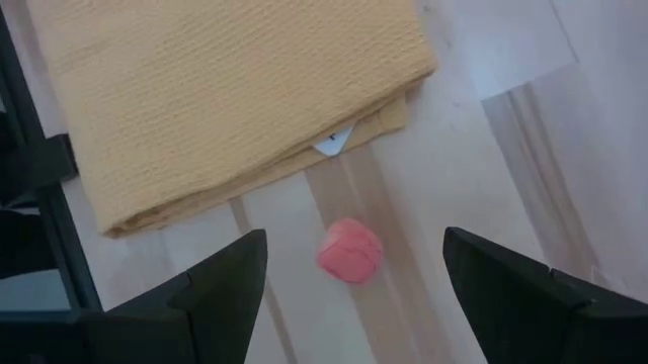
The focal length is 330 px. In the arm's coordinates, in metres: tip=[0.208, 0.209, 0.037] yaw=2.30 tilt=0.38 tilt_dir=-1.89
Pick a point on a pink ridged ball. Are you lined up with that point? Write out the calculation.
Pink ridged ball: pixel (349, 254)
Going straight down, the gripper lands at: (368, 219)
Offset right in the picture: about -0.006 m
Offset up in the picture: about -0.012 m
Picture right, in the arm's axes = (cos(yaw), sin(yaw)) = (cos(2.30), sin(2.30)) = (-0.666, 0.746)
Picture up, in the arm's axes = (-sin(yaw), cos(yaw)) = (-0.746, -0.666)
Move = offset right * picture right + offset up * picture up = -0.006 * (-0.666, 0.746) + (-0.012) * (-0.746, -0.666) = (0.013, 0.004) m
New position = tip + move = (0.208, 0.209) + (0.013, 0.004) = (0.221, 0.213) m
Length of the move = sqrt(0.013^2 + 0.004^2) = 0.014 m
Lined up (within 0.02 m)? 0.014 < 0.02, so yes
